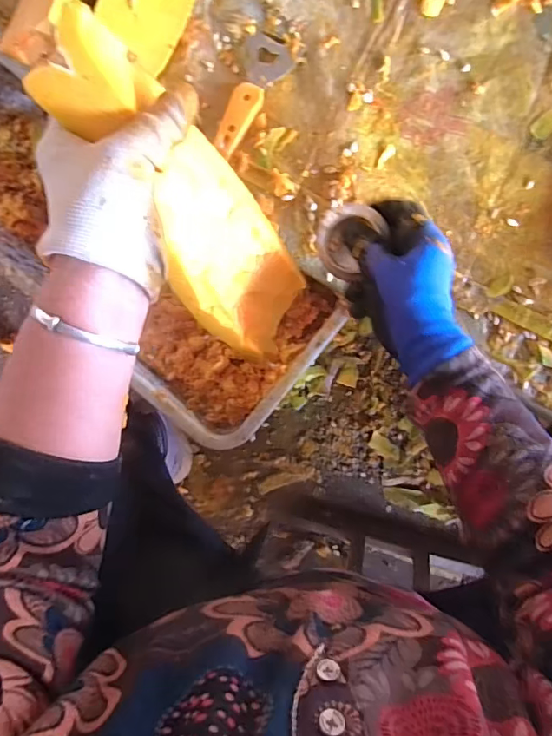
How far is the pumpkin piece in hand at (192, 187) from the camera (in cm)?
32.8
